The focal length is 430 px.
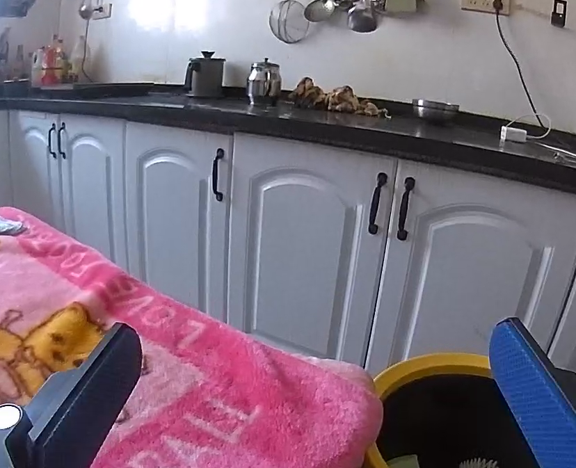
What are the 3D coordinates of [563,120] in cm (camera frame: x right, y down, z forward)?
(82.0, -33.2, 105.7)

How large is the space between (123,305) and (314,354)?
0.655 metres

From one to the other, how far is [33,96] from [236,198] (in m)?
1.082

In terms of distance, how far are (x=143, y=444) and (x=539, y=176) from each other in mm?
717

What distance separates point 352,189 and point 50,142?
1.155 m

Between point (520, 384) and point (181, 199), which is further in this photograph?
point (181, 199)

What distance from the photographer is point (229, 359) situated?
15.80 inches

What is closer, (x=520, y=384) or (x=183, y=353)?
(x=520, y=384)

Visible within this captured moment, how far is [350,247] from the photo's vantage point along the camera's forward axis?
905 millimetres

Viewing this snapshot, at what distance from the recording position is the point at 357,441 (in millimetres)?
315

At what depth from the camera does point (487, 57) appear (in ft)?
3.682

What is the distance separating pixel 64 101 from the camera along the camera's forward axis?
1.259 m

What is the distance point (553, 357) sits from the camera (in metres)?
0.740

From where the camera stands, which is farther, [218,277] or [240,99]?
[240,99]

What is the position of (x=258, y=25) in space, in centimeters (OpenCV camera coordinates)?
(-11.8, -77.6, 146.6)

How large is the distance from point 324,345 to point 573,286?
58.5 cm

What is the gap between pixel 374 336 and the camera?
93.9 centimetres

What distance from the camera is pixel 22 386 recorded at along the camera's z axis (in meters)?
0.316

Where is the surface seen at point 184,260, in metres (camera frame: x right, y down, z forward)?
(-0.287, 0.074, 1.167)

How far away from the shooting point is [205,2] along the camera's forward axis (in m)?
1.549

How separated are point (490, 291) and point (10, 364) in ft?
2.631

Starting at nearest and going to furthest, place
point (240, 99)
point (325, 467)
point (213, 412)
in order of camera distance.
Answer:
point (325, 467), point (213, 412), point (240, 99)

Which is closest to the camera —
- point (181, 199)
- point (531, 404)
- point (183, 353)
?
point (531, 404)
